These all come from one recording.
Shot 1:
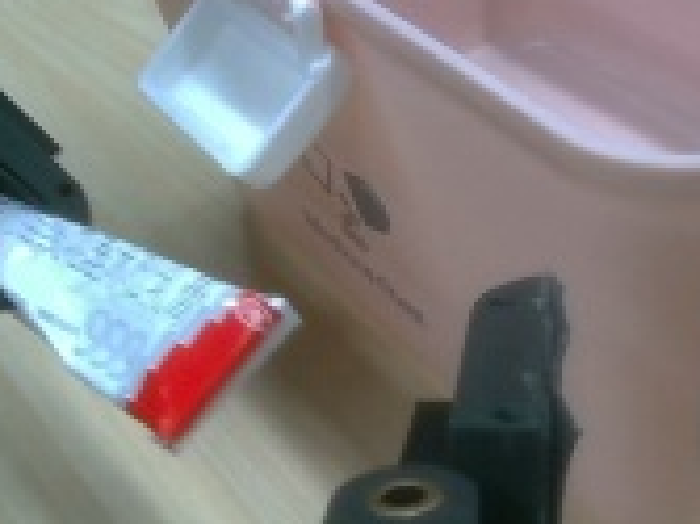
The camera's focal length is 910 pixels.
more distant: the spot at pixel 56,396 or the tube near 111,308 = spot at pixel 56,396
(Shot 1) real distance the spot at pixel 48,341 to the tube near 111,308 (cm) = 1.6
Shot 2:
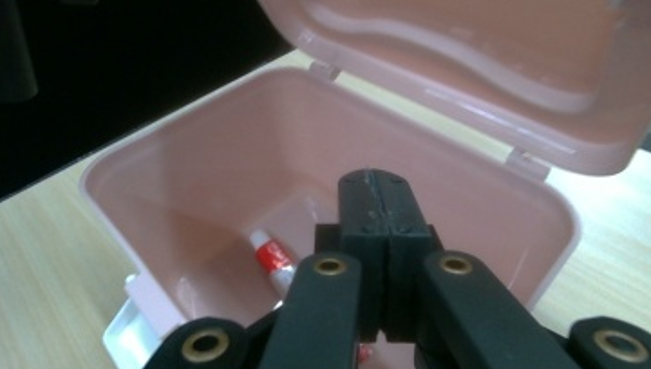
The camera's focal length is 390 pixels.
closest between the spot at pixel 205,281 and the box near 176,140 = box near 176,140
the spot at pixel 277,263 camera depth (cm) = 29.5
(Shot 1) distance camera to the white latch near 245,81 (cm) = 19.5
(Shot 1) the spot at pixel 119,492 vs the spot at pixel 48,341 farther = spot at pixel 119,492
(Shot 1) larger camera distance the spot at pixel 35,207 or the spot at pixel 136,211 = spot at pixel 136,211
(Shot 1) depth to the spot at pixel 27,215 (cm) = 21.5
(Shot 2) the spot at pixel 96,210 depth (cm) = 19.2
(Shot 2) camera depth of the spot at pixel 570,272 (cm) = 28.9
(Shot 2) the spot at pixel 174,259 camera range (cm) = 29.6
